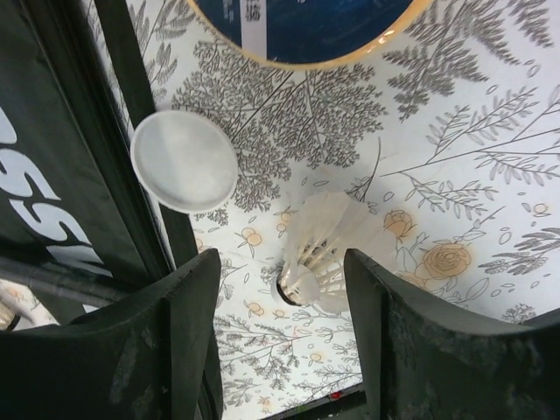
With the camera looking straight north, which compass direction, west or east, leads from the shuttlecock toward the white round lid?
west
If the white round lid were pushed to the right in the image, would it end up nearer the photo's centre?
yes
In a Cartesian frame with y pointing up over the image, would subtracting the y of the shuttlecock from the y of the white round lid give a positive or negative number?
positive
